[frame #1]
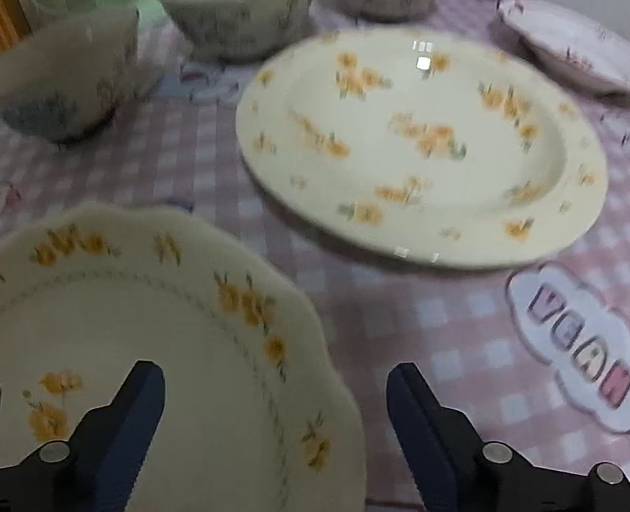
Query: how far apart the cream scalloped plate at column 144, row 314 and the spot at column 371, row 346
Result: 3.7 inches
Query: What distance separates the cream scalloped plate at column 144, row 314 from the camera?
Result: 6.3 inches
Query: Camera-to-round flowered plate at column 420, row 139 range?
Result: 9.0 inches
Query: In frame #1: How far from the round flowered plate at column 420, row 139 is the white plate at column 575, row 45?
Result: 11.1 inches
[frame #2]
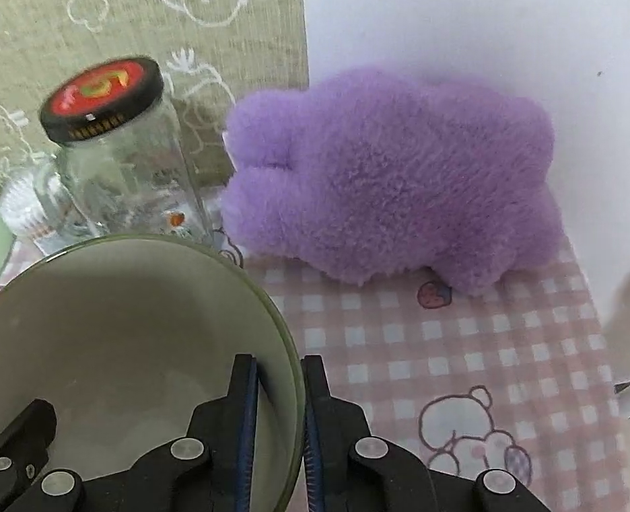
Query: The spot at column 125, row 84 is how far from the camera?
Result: 7.2 inches
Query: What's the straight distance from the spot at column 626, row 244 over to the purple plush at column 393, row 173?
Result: 14.7 inches
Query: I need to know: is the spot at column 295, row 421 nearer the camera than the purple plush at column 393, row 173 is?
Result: Yes
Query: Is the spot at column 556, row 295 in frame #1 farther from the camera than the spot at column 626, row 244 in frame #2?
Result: No
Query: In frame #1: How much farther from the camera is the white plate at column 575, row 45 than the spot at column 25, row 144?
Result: 2.8 inches
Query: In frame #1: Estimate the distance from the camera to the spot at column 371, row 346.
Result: 6.4 inches
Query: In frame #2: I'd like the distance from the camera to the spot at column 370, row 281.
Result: 10.7 inches
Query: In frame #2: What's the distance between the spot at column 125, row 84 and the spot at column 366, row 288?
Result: 7.5 inches
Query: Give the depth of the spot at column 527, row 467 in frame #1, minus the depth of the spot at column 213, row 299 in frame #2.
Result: -2.6 inches
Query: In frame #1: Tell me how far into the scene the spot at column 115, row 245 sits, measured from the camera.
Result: 6.4 inches
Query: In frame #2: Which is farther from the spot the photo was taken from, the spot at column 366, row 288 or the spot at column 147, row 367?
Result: The spot at column 366, row 288
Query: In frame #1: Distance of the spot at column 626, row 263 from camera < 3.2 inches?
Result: No
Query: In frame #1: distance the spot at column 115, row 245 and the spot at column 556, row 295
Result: 8.0 inches
